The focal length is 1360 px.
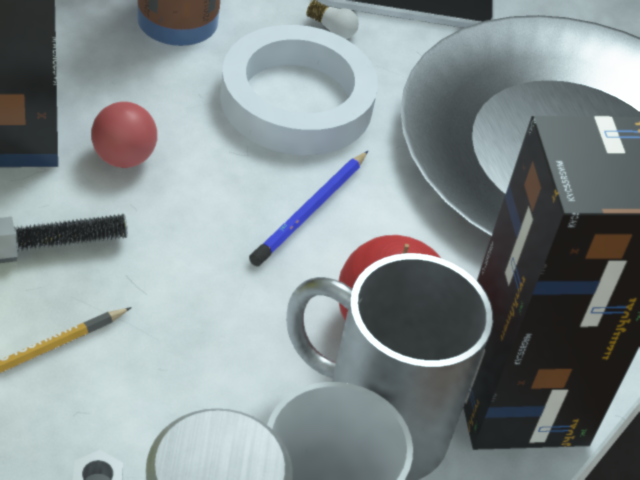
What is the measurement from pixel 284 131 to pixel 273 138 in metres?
0.011

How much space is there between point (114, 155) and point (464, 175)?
233 millimetres

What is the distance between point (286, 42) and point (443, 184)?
0.163m

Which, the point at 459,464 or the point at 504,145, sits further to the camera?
the point at 504,145

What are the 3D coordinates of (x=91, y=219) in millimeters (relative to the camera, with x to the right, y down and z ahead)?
(-140, -13, 833)

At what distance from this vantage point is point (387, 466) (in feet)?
2.307

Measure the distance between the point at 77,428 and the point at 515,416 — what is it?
0.243 meters

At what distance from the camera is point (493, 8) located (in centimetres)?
104.2

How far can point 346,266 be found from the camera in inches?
31.41

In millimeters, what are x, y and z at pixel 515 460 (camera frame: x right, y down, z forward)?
(112, 126, 777)

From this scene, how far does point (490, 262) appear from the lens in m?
0.742

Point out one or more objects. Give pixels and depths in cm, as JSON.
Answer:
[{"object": "bulb", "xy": [334, 19], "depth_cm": 99.2}, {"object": "pencil", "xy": [305, 211], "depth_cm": 87.3}]

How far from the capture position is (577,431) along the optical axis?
775 millimetres

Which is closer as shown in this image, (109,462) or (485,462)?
(109,462)

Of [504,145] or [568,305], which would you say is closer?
[568,305]

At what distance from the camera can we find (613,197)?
641mm

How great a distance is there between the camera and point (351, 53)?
96.0 cm

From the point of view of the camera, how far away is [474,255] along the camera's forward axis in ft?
2.883
